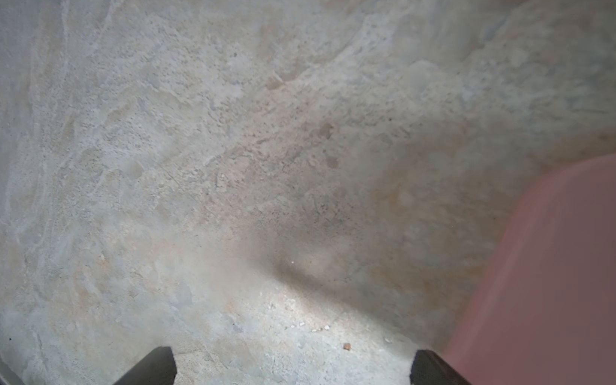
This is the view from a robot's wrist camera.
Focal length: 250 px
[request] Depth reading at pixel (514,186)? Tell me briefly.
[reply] Around 9.4 cm.
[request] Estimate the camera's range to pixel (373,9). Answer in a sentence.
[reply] That's 10.9 cm.
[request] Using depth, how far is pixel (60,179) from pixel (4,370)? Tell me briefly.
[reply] Around 26.2 cm.
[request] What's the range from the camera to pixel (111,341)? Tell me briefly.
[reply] Roughly 18.1 cm.
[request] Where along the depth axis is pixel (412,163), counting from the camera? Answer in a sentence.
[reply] It's about 10.5 cm away.
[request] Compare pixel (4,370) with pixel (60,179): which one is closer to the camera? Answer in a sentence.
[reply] It's pixel (60,179).
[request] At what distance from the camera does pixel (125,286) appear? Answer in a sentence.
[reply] Its depth is about 17.1 cm.
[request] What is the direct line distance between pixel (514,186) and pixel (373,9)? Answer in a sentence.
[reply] I get 8.2 cm.
